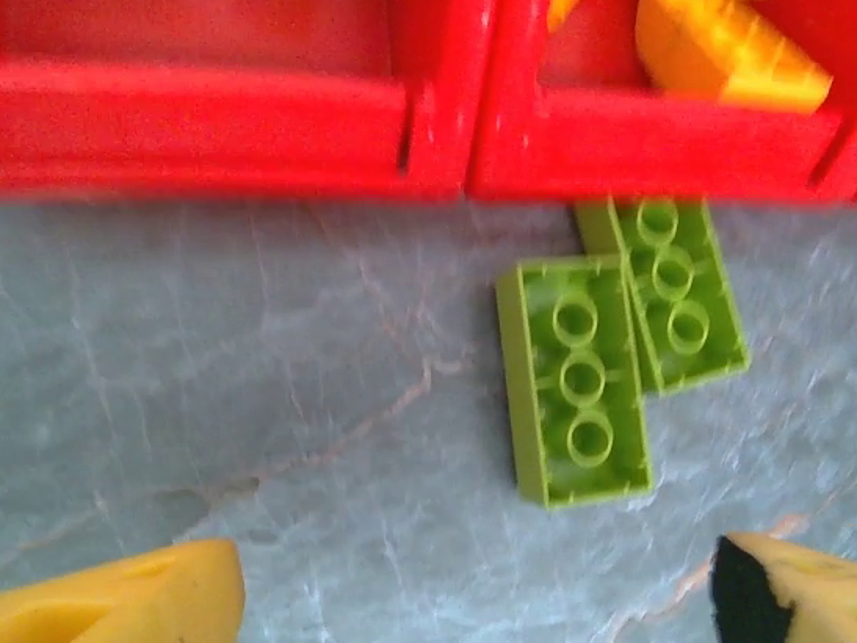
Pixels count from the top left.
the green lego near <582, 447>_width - 35 millimetres
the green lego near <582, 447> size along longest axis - 64 millimetres
